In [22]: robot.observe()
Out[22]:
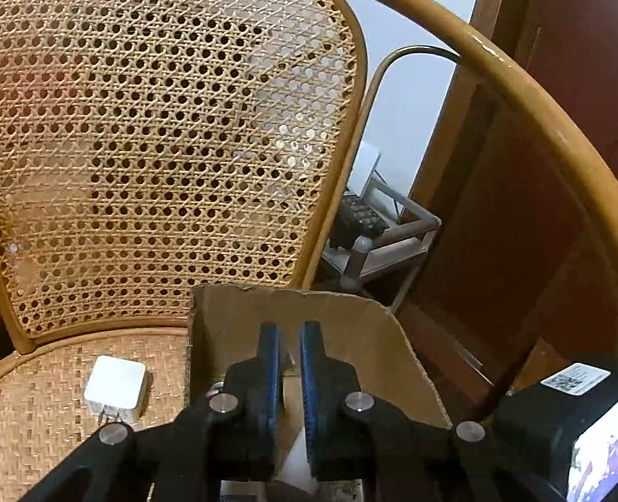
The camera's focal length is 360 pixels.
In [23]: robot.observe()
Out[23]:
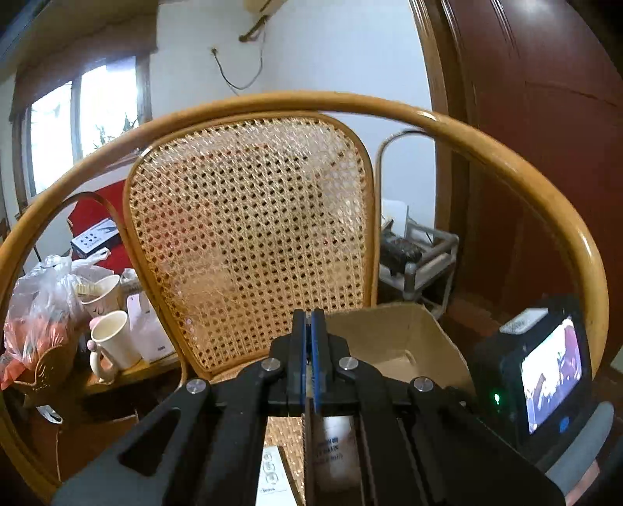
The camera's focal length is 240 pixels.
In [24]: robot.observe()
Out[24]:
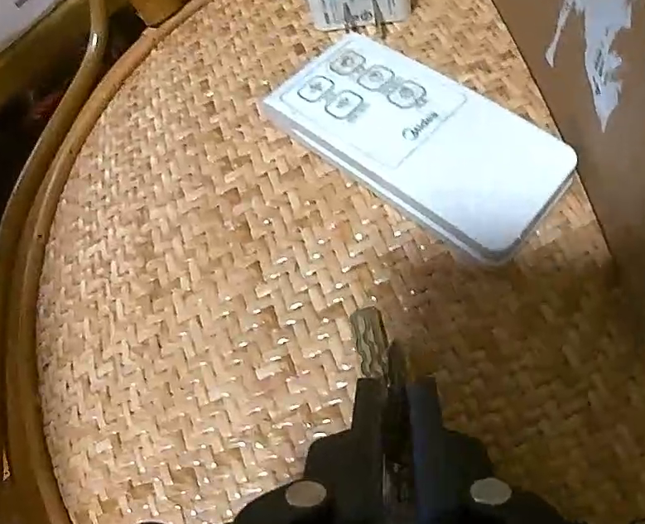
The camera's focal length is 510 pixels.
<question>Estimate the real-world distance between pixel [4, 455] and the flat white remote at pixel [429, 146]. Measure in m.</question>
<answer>My estimate is 0.20 m.</answer>
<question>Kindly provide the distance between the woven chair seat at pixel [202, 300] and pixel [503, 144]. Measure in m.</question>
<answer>Around 0.12 m, point to point.</answer>
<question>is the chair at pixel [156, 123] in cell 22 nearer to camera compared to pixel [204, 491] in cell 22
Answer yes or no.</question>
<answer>No.</answer>
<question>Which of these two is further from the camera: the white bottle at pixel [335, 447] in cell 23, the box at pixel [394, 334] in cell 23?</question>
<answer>The box lies farther out.</answer>
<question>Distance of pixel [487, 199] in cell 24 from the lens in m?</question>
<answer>0.15 m from the camera.</answer>
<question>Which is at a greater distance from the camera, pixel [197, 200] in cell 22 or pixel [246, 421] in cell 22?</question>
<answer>That's pixel [197, 200] in cell 22.</answer>
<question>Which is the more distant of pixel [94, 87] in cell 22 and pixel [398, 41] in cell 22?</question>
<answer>Pixel [398, 41] in cell 22, I'd say.</answer>
